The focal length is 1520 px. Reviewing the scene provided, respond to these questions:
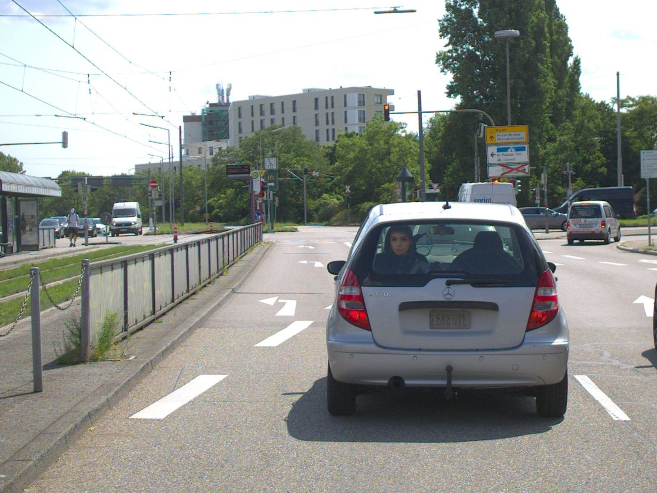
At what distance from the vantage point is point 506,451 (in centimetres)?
971

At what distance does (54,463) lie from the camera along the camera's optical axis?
28.5 ft

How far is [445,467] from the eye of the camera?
903 cm

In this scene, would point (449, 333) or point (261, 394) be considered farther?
point (261, 394)

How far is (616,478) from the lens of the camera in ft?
28.6

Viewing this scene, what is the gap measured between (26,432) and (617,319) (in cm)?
1258

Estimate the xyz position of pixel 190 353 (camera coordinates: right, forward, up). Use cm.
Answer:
(-146, 1613, -113)

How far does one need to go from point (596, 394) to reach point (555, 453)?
3119 millimetres

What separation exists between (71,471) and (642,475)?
10.9ft

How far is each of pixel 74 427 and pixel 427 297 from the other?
2514 mm

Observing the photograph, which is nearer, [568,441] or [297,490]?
[297,490]

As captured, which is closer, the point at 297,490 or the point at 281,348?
the point at 297,490

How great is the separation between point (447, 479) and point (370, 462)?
2.30 ft

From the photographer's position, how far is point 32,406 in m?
11.1

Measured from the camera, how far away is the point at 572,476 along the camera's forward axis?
8752mm

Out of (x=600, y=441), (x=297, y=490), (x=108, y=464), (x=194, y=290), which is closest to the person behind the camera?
(x=297, y=490)

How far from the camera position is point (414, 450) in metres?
9.72

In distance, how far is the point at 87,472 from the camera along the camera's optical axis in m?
8.80

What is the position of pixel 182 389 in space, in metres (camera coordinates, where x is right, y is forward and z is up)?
(-1.25, 12.96, -1.21)

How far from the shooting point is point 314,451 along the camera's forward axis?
9606 millimetres

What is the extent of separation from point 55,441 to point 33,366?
15.9 feet

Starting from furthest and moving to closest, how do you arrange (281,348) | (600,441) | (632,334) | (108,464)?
(632,334)
(281,348)
(600,441)
(108,464)

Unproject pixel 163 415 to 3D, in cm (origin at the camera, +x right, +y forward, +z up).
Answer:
(-122, 1121, -124)
